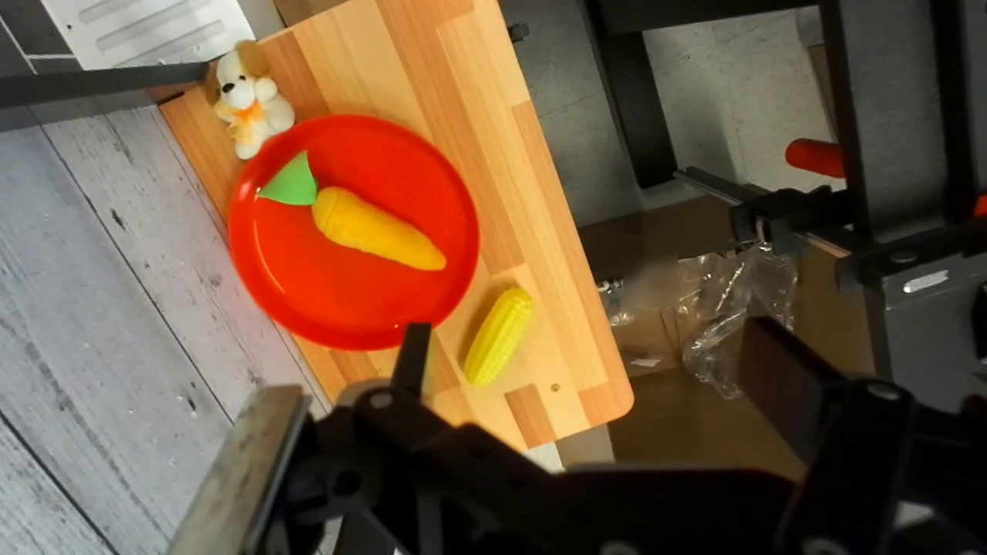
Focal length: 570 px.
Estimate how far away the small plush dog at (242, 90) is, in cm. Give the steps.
True size ≈ 6.0 cm
Edges: (223, 55), (268, 139)
Apparent size = √((268 − 223)² + (139 − 55)²) = 95 px
Depth = focal length × true size ÷ apparent size = 570 × 6.0 ÷ 95 = 36.0 cm
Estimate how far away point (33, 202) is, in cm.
27.5
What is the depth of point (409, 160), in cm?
41.5
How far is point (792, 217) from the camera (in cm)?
30.5
